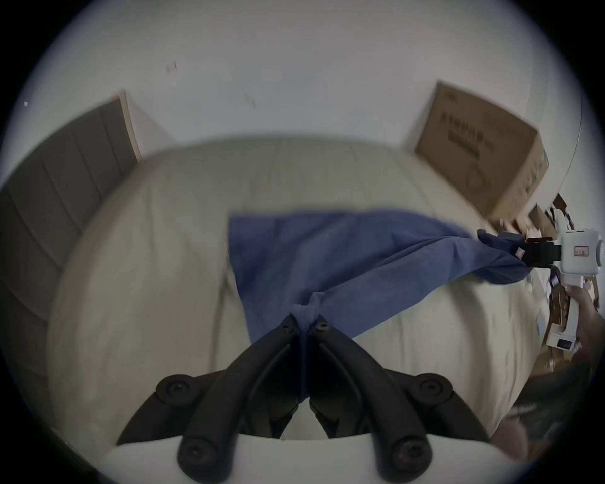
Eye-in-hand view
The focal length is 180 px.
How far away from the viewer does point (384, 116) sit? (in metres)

around 0.691 m

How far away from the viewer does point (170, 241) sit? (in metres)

around 0.269 m

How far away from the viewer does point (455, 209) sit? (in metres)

around 0.456 m

